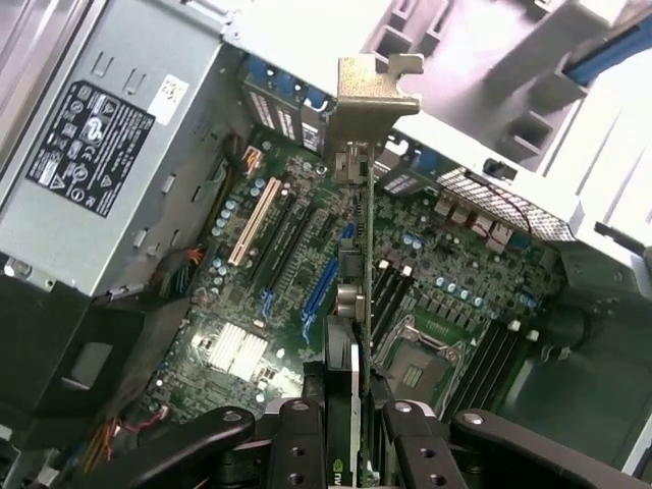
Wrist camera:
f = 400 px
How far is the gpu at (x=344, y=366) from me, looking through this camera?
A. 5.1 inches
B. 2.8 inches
A
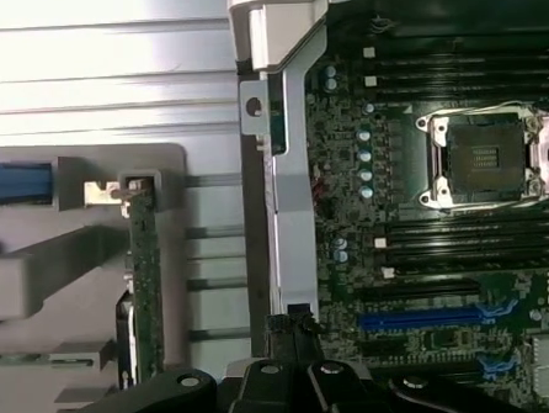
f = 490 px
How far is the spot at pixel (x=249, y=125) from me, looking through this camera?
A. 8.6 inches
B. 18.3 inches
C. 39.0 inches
A
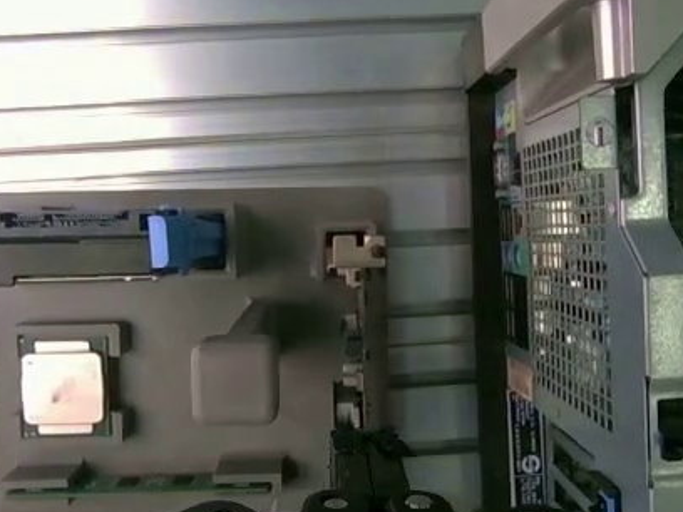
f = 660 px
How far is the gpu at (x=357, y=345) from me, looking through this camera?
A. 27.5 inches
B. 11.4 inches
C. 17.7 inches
B
